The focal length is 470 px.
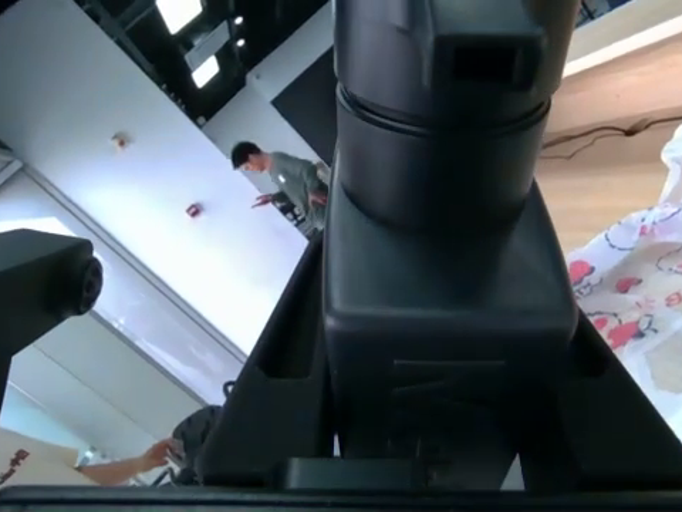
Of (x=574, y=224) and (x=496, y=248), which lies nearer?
(x=496, y=248)

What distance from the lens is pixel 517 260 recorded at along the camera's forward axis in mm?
72

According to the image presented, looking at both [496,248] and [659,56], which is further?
[659,56]

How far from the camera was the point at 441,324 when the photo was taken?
6.8cm

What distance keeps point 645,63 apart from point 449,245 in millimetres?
798

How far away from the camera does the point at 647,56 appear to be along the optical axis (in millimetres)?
654

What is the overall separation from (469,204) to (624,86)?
845 mm

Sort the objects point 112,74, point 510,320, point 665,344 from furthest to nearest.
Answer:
point 112,74 > point 665,344 > point 510,320

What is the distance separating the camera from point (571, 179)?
0.751 metres

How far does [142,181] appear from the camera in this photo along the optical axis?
11.070 feet

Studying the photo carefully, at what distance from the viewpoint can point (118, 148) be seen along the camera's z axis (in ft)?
10.902

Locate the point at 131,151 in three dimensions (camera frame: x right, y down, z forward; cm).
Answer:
(-143.8, -72.4, 333.7)

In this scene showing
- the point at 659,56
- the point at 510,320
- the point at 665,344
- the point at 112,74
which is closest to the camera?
the point at 510,320

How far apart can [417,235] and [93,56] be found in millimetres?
3807

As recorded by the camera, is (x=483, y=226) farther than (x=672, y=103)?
No

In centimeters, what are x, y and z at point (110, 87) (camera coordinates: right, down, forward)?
(-155.1, -114.1, 326.9)

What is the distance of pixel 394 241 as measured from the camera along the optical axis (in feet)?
0.251

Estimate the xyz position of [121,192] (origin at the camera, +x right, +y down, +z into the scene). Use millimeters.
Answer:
(-1518, -442, 3372)

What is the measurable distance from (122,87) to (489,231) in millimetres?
3716

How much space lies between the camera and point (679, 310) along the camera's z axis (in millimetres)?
389

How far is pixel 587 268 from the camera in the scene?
504 mm

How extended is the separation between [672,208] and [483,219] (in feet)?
1.654
